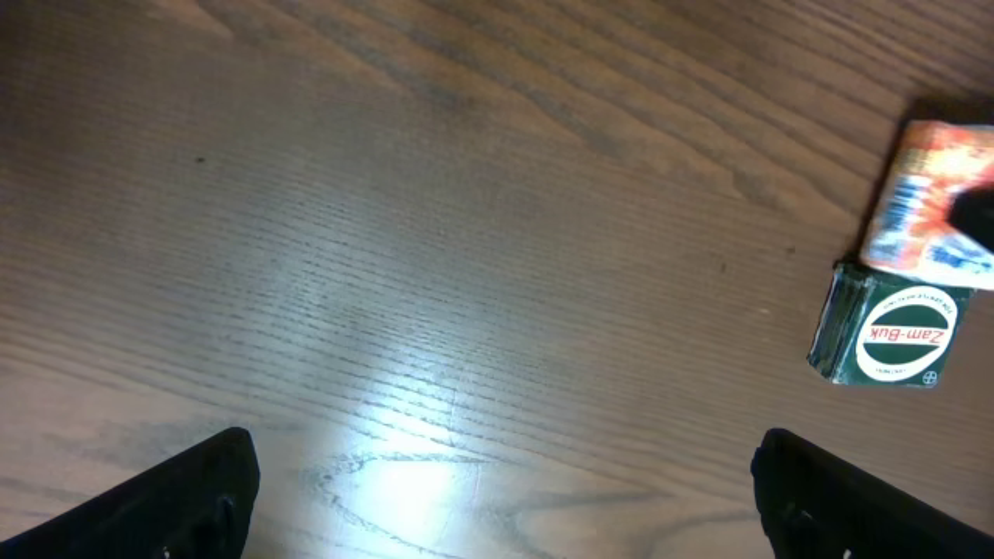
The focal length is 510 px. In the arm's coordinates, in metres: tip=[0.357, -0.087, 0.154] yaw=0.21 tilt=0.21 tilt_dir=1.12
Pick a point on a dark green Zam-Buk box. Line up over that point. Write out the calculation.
Dark green Zam-Buk box: pixel (889, 325)
Where the gripper would land: (456, 254)
Gap right in the picture: about 0.222 m
Gap up in the picture: about -0.035 m
Picture right, in the arm's axes = (cos(yaw), sin(yaw)) = (cos(0.21), sin(0.21)) = (0.978, 0.208)
Picture up, in the arm's axes = (-sin(yaw), cos(yaw)) = (-0.208, 0.978)
Move = gap right * picture right + gap up * picture up = 0.222 * (0.978, 0.208) + (-0.035) * (-0.208, 0.978) = (0.224, 0.012) m
Goal = tip + move = (0.357, -0.087) + (0.224, 0.012) = (0.581, -0.075) m
Length of the move = sqrt(0.224^2 + 0.012^2) = 0.224 m
Lined up to begin with (within 0.02 m)? 0.224 >= 0.02, so no
